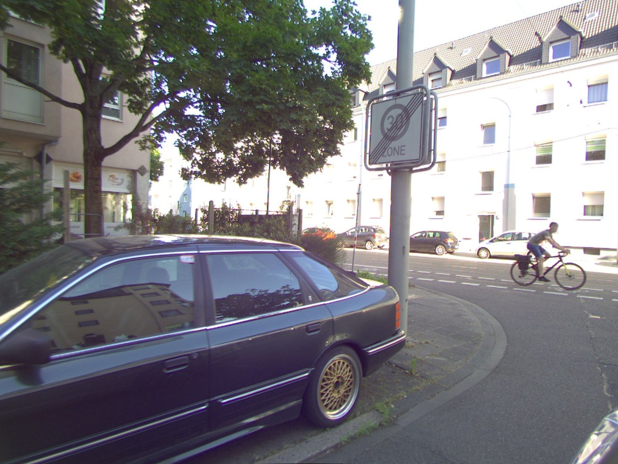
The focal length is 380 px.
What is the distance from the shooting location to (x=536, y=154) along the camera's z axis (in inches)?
919

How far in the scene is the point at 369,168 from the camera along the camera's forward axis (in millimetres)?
5256

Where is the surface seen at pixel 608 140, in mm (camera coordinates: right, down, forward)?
(16618, -4904, 21273)

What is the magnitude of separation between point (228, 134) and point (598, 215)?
2278 cm

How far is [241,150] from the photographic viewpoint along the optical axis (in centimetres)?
1071

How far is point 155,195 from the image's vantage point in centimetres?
7608

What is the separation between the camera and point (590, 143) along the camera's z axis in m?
21.7

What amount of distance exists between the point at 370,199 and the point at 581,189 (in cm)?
1404

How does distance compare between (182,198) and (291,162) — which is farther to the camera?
(182,198)

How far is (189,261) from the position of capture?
232cm

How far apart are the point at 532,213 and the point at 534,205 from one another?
0.45 m

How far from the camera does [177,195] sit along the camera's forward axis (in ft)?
221

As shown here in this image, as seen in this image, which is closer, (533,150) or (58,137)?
(58,137)

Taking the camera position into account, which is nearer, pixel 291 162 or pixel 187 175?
pixel 291 162

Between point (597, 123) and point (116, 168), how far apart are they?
2426 centimetres

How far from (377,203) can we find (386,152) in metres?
26.4

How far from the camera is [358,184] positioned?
11.4m

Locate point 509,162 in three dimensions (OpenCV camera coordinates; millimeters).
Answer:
(12639, -4197, 24175)

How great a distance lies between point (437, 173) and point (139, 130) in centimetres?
2301

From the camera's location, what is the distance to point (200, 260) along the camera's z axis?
7.97 feet

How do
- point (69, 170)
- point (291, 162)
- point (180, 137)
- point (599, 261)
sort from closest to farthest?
point (69, 170) → point (291, 162) → point (180, 137) → point (599, 261)

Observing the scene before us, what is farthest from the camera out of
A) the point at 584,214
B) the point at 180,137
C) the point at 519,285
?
the point at 584,214

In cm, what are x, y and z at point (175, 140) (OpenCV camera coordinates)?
(-387, -253, 1105)
